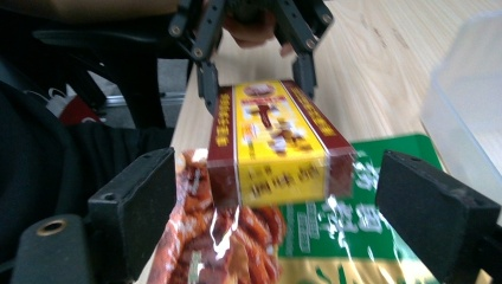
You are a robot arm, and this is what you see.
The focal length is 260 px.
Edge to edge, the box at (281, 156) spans 0.065 m.
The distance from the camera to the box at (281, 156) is 0.113 m.
